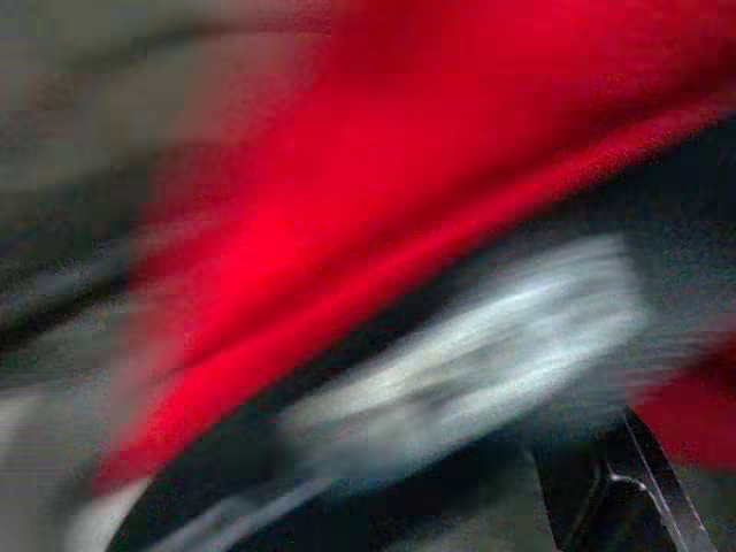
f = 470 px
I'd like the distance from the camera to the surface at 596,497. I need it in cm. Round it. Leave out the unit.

7

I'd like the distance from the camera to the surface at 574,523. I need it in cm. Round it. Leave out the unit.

7

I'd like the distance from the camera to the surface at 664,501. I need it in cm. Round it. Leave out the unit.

6

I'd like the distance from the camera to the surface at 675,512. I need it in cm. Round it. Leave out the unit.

6

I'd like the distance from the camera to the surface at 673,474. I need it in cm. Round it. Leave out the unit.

7

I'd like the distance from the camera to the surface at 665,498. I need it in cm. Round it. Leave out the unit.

6

